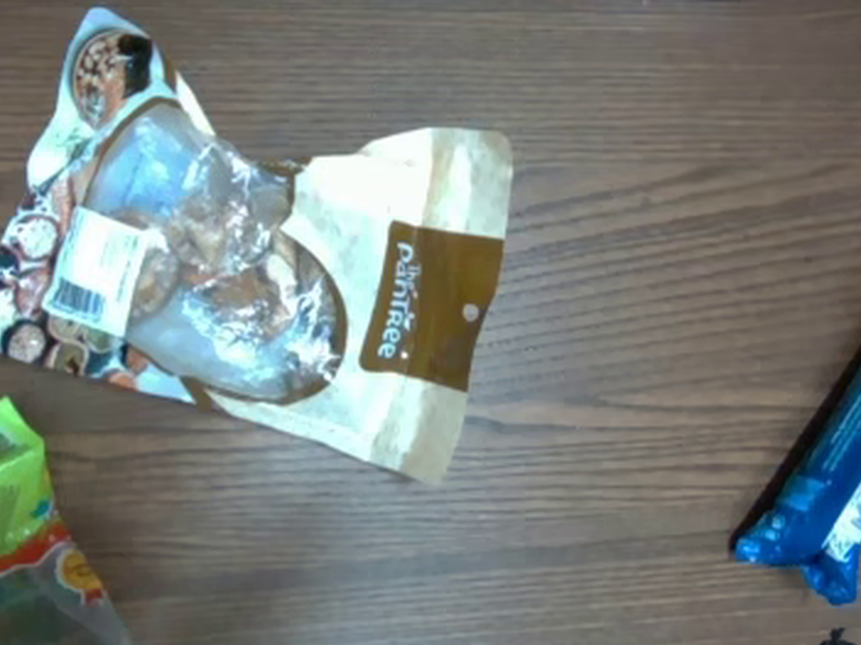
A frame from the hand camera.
### Hey, how wide's the white barcode label at pixel [91, 280], in centimetres? Digits only.
3.4

